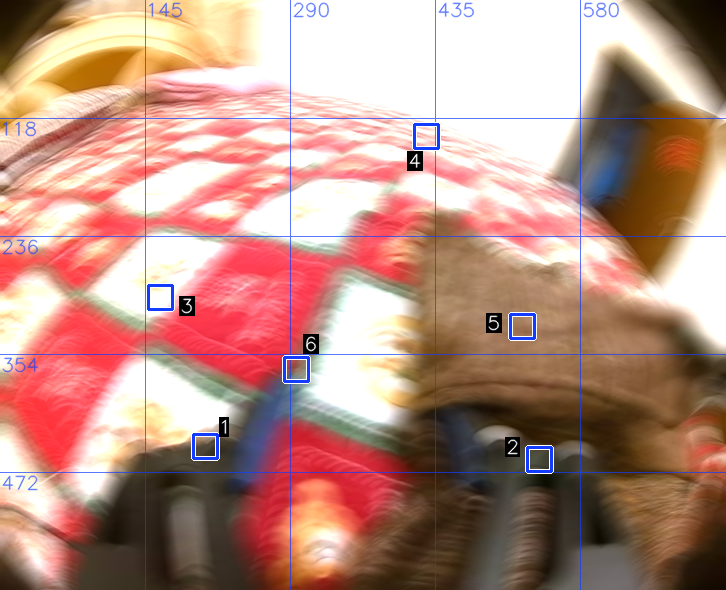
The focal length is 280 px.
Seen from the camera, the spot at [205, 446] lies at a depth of 6.6 cm.
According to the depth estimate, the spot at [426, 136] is 63.0 cm from the camera.
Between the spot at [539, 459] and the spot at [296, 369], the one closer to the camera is the spot at [539, 459].
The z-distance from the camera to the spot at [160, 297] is 13.2 cm.
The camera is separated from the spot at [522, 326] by 14.6 cm.
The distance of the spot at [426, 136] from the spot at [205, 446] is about 79.6 cm.
